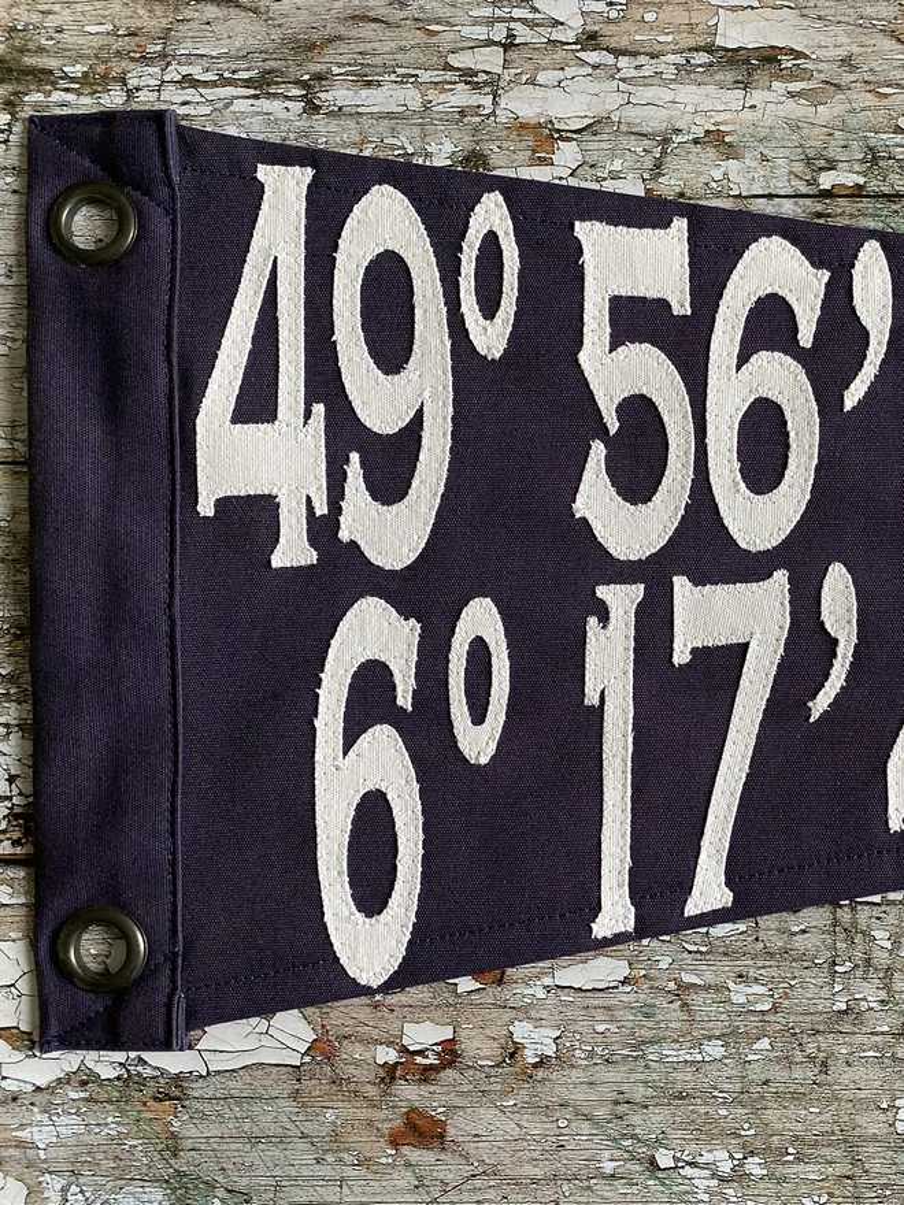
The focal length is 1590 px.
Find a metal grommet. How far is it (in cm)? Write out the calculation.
Location: (76, 955)
Edge pixels: (56, 948), (147, 949)
Span in the image = √((147 - 56)² + (949 - 948)²) = 91 px
Physical span ≈ 2.2 cm
Depth = focal length · physical span / span in the image = 1590 · 2.2 / 91 = 38.4 cm
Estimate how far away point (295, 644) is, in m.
0.39
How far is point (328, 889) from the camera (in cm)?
39.5
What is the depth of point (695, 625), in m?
0.41
